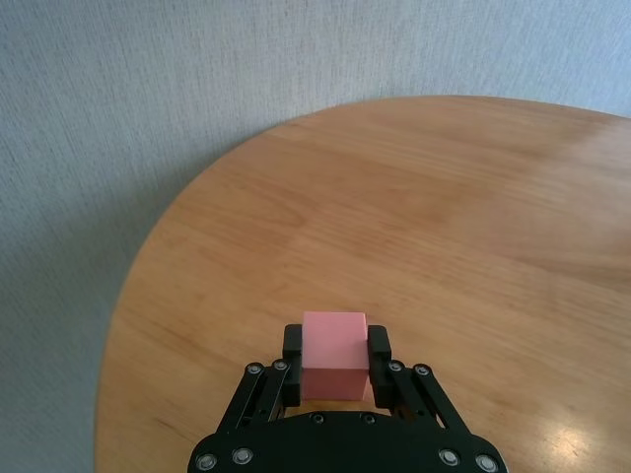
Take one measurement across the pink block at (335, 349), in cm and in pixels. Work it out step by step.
Actual size ≈ 4.0 cm
Edge pixels: (335, 312), (335, 399)
Size in the image = 399 - 312 = 87 px
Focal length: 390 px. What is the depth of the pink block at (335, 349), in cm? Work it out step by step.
Depth = focal length * actual size / size in the image = 390 * 4.0 / 87 = 17.9 cm
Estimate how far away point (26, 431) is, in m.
0.451
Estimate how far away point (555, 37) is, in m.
0.636
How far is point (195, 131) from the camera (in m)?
0.367
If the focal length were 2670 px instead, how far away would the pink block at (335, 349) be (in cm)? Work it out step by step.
Depth = focal length * actual size / size in the image = 2670 * 4.0 / 87 = 122.8 cm
